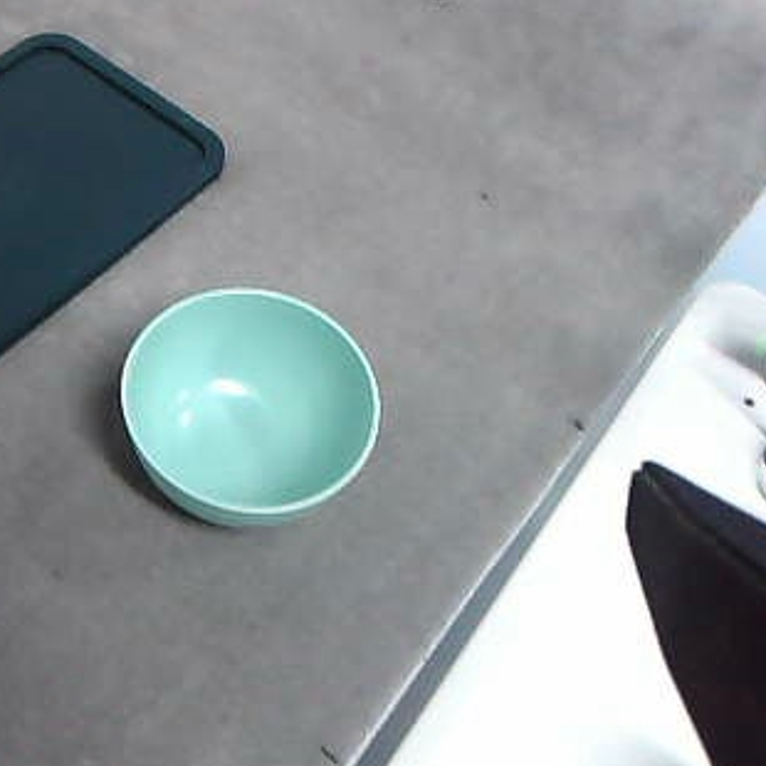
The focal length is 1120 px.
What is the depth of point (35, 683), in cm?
47.6
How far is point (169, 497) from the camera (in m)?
0.51
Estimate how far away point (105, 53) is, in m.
0.74
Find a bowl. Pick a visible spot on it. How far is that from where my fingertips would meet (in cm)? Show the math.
Where the fingertips would meet: pixel (230, 500), depth: about 12.3 cm
Bowl: pixel (248, 396), depth: about 56.7 cm
Ahead = object depth - fingertip depth = 56.7 - 12.3 = 44.4 cm
Right of the fingertips: about 1.3 cm
Down from the fingertips: about 5.4 cm
Distance = sqrt(ahead^2 + right^2 + down^2) = sqrt(44.4^2 + 1.3^2 + 5.4^2) = 44.7 cm
